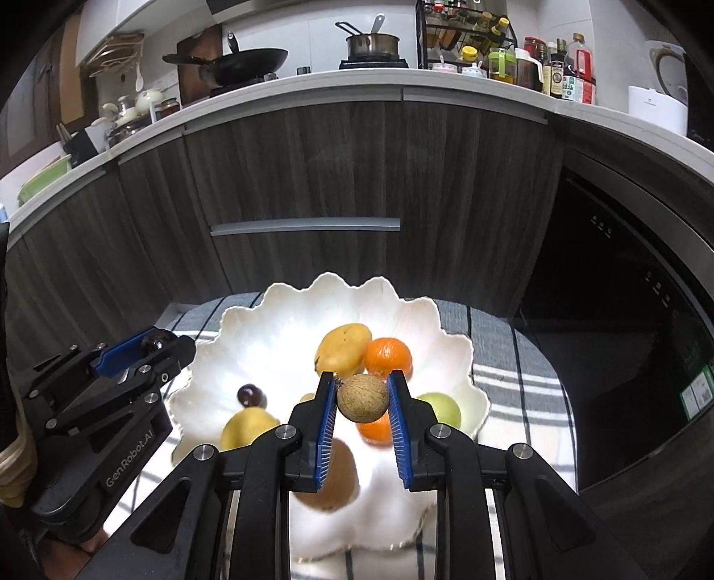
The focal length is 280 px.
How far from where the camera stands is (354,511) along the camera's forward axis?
18.1 centimetres

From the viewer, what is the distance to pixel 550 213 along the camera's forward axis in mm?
559

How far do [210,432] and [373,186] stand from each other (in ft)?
2.023

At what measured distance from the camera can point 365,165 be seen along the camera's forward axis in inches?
23.50

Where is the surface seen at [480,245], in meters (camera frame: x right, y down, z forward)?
(0.332, -0.171, 0.704)

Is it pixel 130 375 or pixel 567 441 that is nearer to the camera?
pixel 130 375

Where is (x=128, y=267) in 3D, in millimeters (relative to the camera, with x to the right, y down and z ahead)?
(-876, -150, 751)

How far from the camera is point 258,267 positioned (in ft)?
2.753

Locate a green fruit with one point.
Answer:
(442, 408)

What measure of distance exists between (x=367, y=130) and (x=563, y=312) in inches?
24.76

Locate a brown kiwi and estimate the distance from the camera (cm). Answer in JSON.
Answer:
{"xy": [333, 484], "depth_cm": 17.2}

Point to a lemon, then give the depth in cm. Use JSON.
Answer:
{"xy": [246, 426], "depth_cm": 19.6}

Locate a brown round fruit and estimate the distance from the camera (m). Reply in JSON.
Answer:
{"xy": [362, 397], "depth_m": 0.107}

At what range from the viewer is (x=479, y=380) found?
0.930 feet

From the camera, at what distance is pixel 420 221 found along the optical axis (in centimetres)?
68.3

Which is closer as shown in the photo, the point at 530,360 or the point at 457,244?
the point at 530,360

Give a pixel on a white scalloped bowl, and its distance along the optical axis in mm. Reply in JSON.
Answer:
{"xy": [286, 312], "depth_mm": 314}

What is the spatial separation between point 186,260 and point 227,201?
32.6cm

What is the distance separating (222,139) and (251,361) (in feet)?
2.015

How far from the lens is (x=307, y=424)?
0.273 feet

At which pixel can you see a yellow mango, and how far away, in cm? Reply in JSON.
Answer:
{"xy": [342, 349], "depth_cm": 27.4}

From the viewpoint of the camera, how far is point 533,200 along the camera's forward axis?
58.4cm

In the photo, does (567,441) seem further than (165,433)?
Yes
